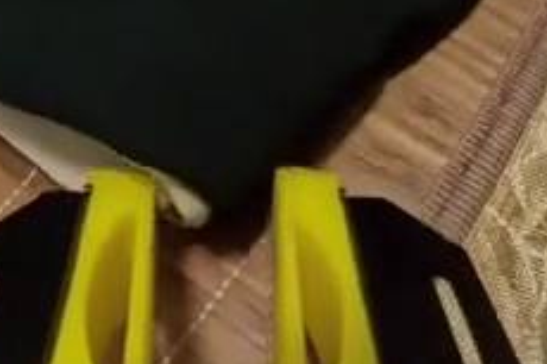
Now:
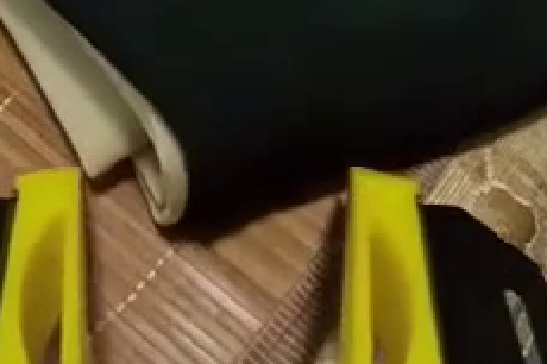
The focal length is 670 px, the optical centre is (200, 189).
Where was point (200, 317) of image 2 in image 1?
out of view
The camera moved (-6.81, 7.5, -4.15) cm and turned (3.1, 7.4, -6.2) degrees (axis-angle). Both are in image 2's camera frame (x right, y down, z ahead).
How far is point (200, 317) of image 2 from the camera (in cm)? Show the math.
Same point in image 1: out of view, so can't triangulate
Depth: about 18.5 cm
